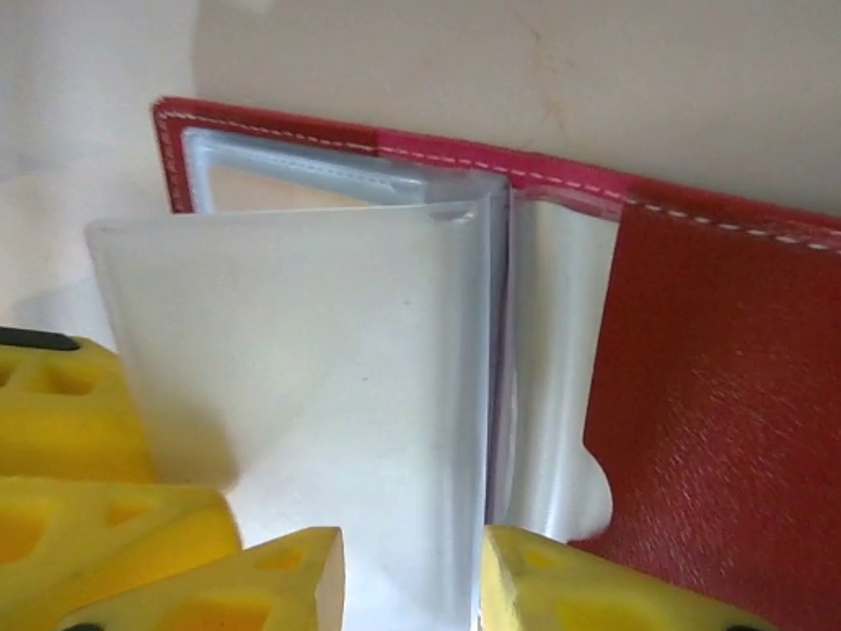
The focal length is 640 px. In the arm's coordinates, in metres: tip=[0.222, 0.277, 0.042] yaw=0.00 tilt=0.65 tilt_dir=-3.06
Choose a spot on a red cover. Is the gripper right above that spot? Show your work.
Red cover: pixel (757, 431)
Spot straight below the gripper: (472, 497)
Offset right in the picture ~ 0.036 m
Offset up in the picture ~ 0.026 m
Picture right, in the arm's axes = (cos(yaw), sin(yaw)) = (cos(0.00), sin(0.00)) = (1.000, 0.000)
Picture up, in the arm's axes = (-sin(yaw), cos(yaw)) = (0.000, 1.000)
Move = offset right * picture right + offset up * picture up = 0.036 * (1.000, 0.000) + 0.026 * (0.000, 1.000) = (0.036, 0.026) m
Target = tip + move = (0.222, 0.277) + (0.036, 0.026) = (0.258, 0.303) m
Length of the move = sqrt(0.036**2 + 0.026**2) = 0.044 m
Lined up (within 0.02 m)? 0.044 >= 0.02, so no
